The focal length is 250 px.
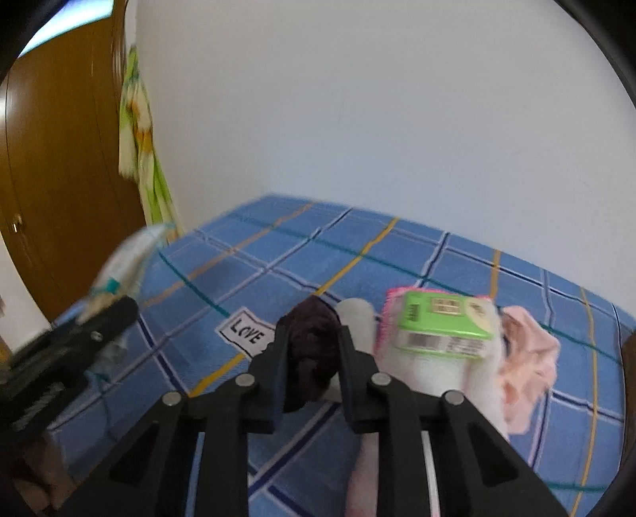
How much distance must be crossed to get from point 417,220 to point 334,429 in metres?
0.289

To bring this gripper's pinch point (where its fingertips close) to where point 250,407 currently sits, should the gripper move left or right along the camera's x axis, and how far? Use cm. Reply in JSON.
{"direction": "left", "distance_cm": 2.0}

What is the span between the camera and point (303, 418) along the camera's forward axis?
130 millimetres

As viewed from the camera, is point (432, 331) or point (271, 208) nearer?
point (432, 331)

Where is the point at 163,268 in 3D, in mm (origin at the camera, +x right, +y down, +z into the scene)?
(-207, -4, 298)

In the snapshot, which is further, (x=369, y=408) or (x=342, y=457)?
(x=342, y=457)

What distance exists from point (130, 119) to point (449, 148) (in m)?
1.157

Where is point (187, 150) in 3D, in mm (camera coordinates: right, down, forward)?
(-400, -389, 642)

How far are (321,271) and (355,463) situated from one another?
181 millimetres

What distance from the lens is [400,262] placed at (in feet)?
0.801

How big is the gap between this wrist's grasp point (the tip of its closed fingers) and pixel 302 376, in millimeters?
32

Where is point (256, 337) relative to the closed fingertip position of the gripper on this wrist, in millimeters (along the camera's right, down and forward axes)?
(-45, 16, 57)

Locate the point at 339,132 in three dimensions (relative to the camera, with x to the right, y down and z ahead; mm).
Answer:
(41, -205, 319)

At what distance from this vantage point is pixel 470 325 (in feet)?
0.412

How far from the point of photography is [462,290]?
0.198 meters

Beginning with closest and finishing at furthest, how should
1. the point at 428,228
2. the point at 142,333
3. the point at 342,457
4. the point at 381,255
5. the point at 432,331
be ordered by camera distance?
the point at 342,457 < the point at 432,331 < the point at 142,333 < the point at 381,255 < the point at 428,228

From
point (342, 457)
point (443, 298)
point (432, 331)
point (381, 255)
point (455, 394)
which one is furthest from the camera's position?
point (381, 255)

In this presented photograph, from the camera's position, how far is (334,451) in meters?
0.109

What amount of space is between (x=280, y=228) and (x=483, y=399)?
314 millimetres

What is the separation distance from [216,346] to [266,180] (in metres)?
0.384

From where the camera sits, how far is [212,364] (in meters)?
0.167

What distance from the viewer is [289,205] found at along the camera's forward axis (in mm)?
409

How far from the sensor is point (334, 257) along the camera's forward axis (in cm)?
26.4

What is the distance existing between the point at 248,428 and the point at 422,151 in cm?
32.5

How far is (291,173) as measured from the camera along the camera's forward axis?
1.389ft

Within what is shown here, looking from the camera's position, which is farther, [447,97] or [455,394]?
[447,97]

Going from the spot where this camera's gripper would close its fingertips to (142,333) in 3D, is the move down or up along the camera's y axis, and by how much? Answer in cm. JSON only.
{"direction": "down", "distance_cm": 2.7}
